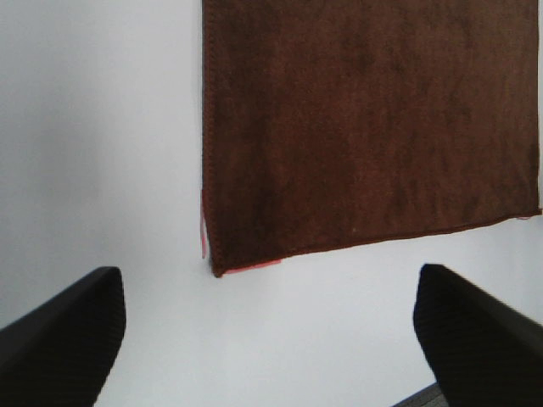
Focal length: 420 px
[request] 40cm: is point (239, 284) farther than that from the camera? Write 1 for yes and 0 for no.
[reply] 0
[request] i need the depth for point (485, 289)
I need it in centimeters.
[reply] 34.2cm
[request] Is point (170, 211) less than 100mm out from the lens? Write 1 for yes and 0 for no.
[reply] 0
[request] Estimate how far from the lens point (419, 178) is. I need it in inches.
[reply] 11.2in
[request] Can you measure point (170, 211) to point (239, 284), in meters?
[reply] 0.051m
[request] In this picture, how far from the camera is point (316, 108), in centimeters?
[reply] 22.7cm
